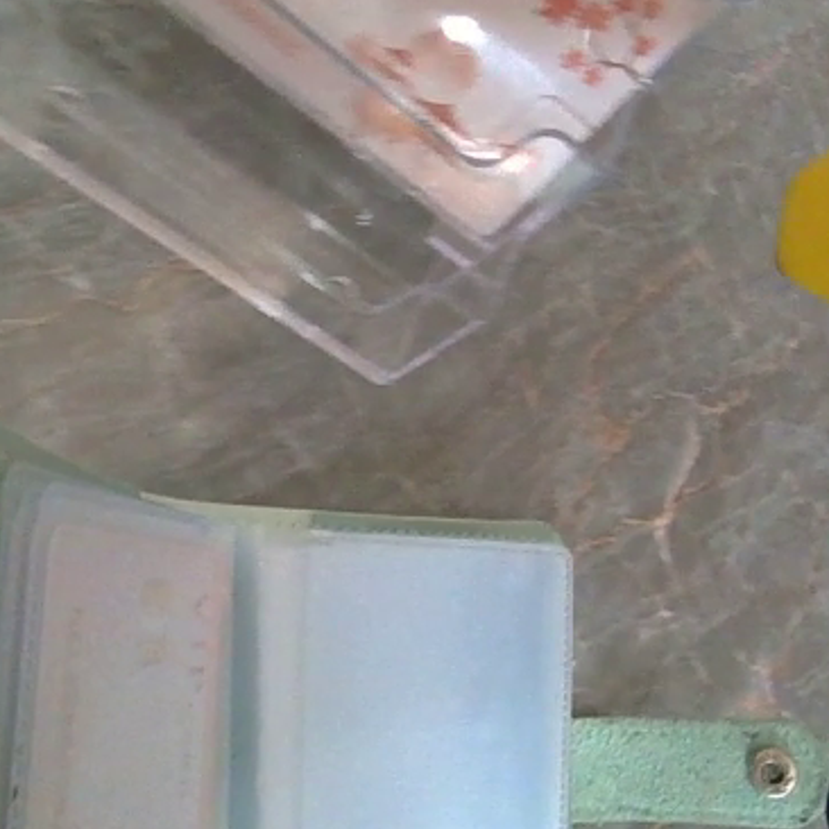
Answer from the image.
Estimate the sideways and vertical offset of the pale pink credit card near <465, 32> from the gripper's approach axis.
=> 1.2 centimeters to the right; 6.9 centimeters up
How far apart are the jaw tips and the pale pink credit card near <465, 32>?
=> 11.9 centimeters
